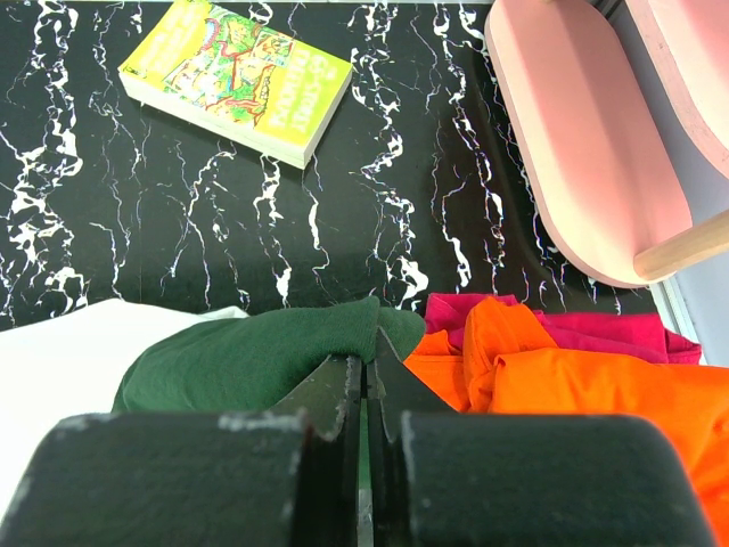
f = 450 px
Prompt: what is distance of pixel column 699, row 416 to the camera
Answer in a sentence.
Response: Pixel column 699, row 416 sits 29.8 centimeters from the camera.

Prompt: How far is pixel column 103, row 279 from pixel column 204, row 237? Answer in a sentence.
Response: The 3D distance between pixel column 103, row 279 and pixel column 204, row 237 comes to 9.5 centimeters.

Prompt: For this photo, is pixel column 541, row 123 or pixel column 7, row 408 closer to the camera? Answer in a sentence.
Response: Of pixel column 541, row 123 and pixel column 7, row 408, the one in front from the camera's view is pixel column 7, row 408.

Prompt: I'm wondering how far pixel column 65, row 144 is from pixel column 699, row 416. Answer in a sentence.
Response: The distance from pixel column 699, row 416 to pixel column 65, row 144 is 57.9 centimeters.

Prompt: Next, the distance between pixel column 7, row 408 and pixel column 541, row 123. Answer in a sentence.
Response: A string stretched from pixel column 7, row 408 to pixel column 541, row 123 would measure 56.6 centimeters.

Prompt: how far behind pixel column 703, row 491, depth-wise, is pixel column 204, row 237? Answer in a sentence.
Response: Relative to pixel column 703, row 491, pixel column 204, row 237 is further back by 11.7 centimeters.

